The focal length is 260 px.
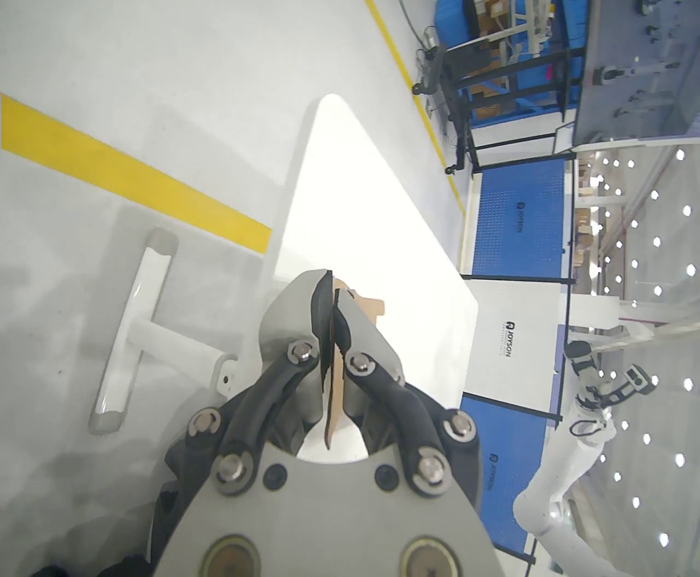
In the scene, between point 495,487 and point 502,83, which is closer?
point 502,83

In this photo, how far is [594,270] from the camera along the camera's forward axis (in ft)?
12.14

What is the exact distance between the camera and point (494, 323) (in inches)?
121.56

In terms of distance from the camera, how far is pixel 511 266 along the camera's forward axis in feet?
10.14

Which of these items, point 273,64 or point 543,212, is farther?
point 543,212

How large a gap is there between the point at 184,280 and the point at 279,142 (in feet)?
1.96

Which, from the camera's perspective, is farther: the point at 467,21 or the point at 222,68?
the point at 467,21

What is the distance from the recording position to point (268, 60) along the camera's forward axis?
85.8cm

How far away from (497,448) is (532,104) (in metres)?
3.63

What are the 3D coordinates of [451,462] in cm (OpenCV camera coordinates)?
(2.8, 4.1, 6.2)

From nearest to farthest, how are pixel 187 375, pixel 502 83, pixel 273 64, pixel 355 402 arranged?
pixel 355 402, pixel 187 375, pixel 273 64, pixel 502 83

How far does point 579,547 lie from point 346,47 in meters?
2.00

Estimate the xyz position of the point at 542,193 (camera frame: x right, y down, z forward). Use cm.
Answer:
(250.8, -119.9, 303.5)

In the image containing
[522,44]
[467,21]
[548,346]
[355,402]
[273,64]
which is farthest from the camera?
[548,346]

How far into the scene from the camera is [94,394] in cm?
56.4

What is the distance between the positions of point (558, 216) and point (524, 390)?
202.9 centimetres

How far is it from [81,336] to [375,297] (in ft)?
2.14

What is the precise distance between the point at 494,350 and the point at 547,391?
637 mm

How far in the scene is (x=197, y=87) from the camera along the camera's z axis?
2.259ft

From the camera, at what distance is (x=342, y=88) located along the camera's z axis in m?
1.19

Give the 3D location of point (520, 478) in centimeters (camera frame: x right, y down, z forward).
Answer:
(200.6, 199.4, 265.1)

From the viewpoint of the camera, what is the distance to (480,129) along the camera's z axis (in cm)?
291.9

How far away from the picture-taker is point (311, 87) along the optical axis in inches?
40.81
